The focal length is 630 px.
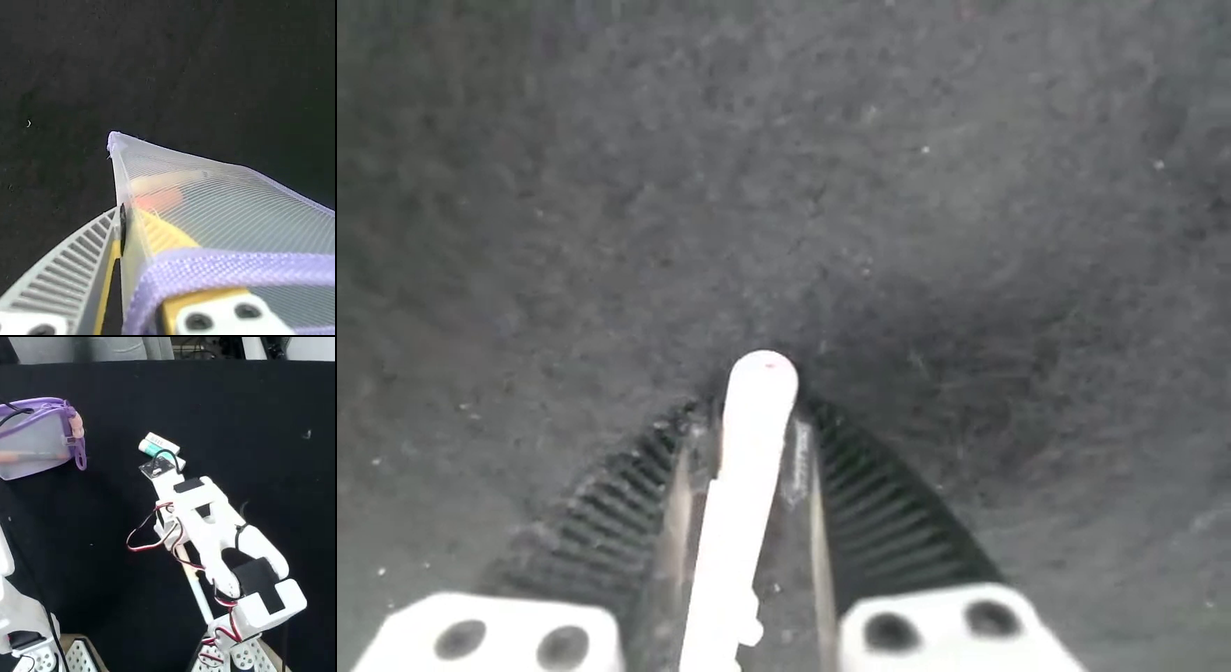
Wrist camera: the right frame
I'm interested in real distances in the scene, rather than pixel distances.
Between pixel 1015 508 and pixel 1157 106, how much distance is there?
0.255 feet

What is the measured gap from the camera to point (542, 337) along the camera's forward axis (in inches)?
4.44

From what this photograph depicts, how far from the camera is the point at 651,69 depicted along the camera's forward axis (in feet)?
0.299

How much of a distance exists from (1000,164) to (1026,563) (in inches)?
3.44

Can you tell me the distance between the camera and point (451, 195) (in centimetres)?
10.3

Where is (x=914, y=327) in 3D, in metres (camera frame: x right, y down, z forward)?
(0.023, -0.001, 0.107)

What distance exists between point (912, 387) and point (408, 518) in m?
0.112

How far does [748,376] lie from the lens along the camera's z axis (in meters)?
0.115

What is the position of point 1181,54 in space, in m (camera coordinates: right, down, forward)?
(0.056, -0.038, 0.087)

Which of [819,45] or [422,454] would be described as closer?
[819,45]

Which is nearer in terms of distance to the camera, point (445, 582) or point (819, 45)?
point (819, 45)

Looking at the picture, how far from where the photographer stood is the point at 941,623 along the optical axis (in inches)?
3.07

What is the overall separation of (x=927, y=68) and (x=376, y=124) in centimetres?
8.4

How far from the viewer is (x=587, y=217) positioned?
0.102 m

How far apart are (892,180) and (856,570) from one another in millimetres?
56

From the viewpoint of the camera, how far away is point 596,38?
0.090 metres

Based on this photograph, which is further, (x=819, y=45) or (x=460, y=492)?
(x=460, y=492)

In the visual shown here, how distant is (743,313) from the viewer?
0.107 meters

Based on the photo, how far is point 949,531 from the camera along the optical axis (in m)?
0.094

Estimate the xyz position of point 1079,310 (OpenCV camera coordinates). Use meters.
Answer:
(0.050, -0.003, 0.106)
